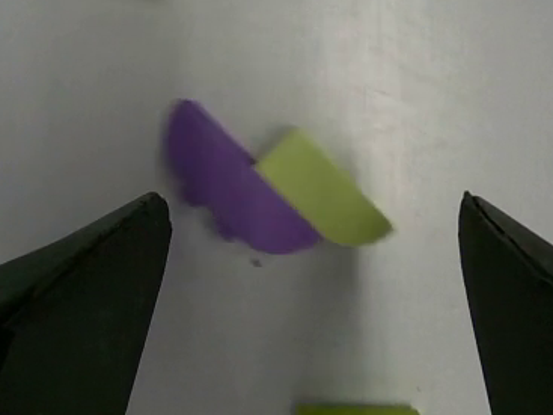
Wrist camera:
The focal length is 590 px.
[request] If the gripper moves 1.7 in in the direction it points, is it still short of the purple brick at pixel (x=222, y=177), or not? (Y/N)
[reply] N
